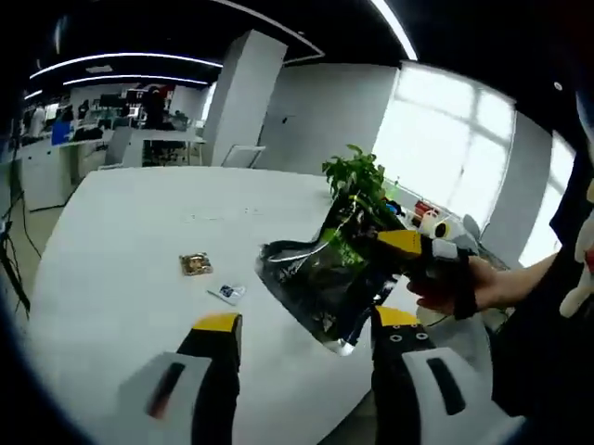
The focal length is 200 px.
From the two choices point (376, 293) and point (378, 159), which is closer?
point (376, 293)

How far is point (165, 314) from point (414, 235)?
1.203 feet

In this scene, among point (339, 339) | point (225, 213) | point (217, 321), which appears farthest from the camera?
point (225, 213)

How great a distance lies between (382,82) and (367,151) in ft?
3.667

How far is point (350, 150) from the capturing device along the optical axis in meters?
2.615

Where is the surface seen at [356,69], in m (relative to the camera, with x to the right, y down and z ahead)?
(0.875, -2.391, 2.290)

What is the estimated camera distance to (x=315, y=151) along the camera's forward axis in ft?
9.796

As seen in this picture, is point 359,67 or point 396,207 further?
point 359,67

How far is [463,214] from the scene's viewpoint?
1744mm

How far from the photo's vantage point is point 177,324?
0.229m

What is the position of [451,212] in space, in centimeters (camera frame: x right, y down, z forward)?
(181.3, -10.4, 184.8)

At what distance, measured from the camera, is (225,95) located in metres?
2.231

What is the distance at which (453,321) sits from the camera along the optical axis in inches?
9.94

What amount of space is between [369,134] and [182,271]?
2713 millimetres

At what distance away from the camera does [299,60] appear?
2868 mm

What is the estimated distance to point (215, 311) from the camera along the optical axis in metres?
0.285

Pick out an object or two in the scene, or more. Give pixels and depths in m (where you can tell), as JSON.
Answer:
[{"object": "black-and-green foil pouch", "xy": [325, 283], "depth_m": 0.155}, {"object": "white table", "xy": [121, 241]}, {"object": "green potted plant", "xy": [357, 181]}, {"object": "small white sachet", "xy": [227, 293], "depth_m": 0.330}, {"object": "small gold sachet", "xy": [195, 264], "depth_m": 0.361}]

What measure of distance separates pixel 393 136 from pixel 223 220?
248.3 centimetres
